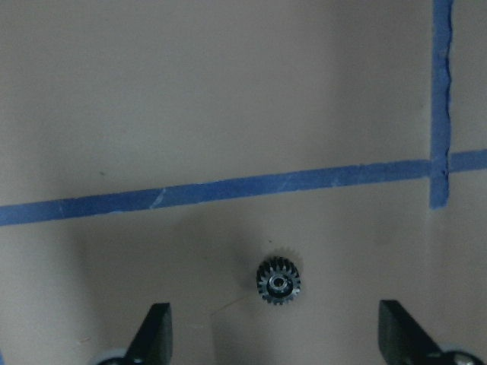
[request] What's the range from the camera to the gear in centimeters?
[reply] 18.6
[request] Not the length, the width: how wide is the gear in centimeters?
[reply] 2.3
